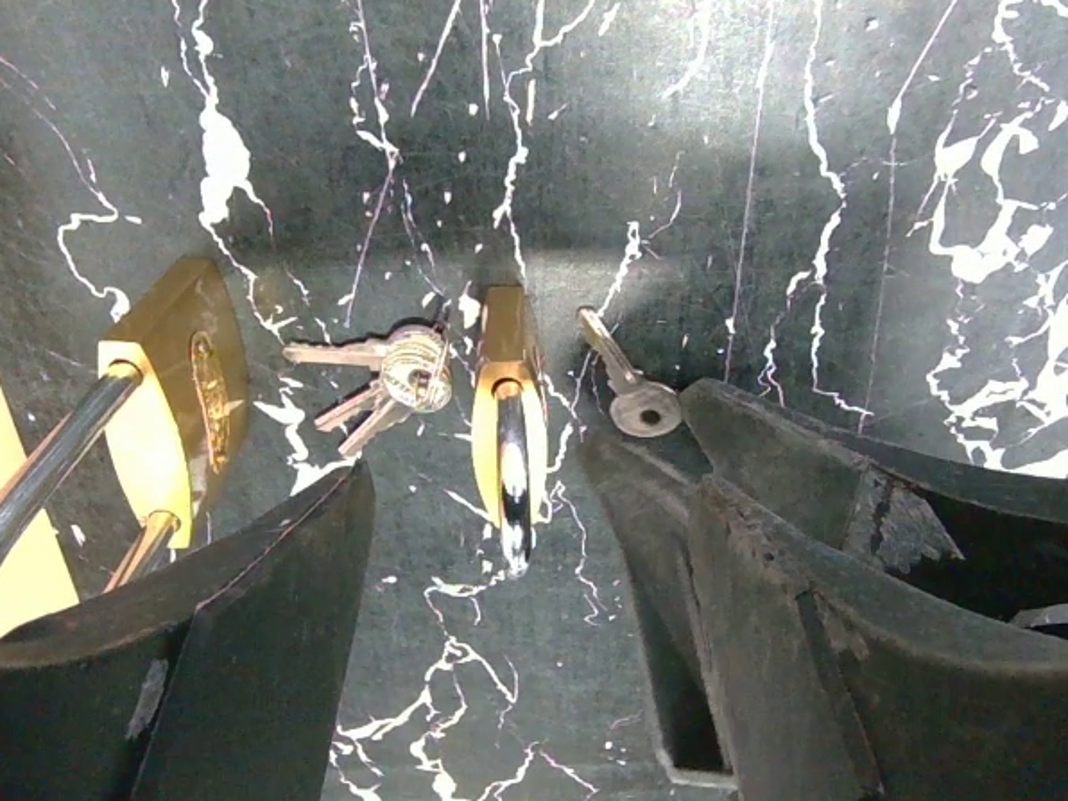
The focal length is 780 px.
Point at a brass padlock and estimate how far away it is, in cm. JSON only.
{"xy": [506, 391], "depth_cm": 16.8}
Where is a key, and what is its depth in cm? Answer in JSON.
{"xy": [644, 409], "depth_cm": 22.0}
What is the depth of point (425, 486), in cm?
23.4
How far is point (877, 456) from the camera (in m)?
0.176
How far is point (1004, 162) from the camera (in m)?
0.186
